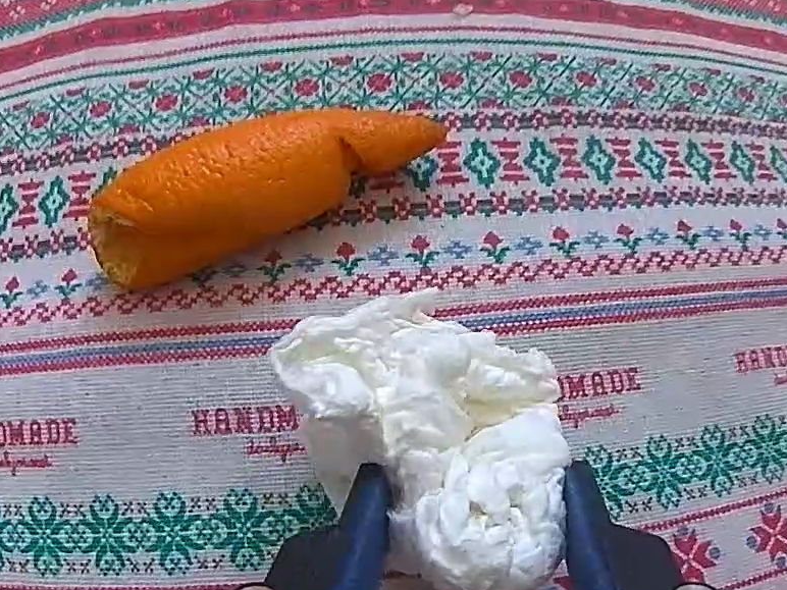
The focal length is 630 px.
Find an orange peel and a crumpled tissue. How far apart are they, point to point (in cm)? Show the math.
Orange peel: at (254, 192), depth ≈ 13.9 cm
Crumpled tissue: at (448, 441), depth ≈ 11.9 cm
Gap in the image plane ≈ 7.1 cm
Depth gap = 13.9 − 11.9 = 2.0 cm
Total distance = √(gap in the image plane² + depth gap²) = √(7.1² + 2.0²) = 7.4 cm
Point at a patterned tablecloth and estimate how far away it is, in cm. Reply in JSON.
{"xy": [692, 85], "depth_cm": 20.4}
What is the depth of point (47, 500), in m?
0.123
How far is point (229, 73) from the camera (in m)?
0.172
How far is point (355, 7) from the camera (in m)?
0.190
